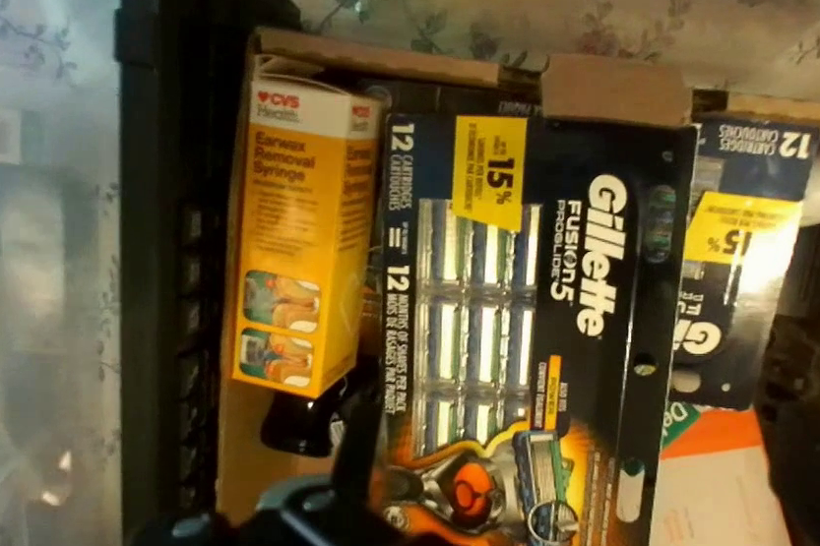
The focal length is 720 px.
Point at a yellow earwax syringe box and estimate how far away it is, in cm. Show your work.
Location: (297, 234)
Opposite edges: (285, 392), (316, 83)
Size in the image = √((316 − 285)² + (392 − 83)²) = 311 px
Actual size ≈ 13.2 cm
Depth = focal length × actual size ÷ size in the image = 720 × 13.2 ÷ 311 = 30.6 cm
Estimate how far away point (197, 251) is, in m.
0.292
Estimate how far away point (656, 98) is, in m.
0.265
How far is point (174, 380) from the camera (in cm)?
29.8
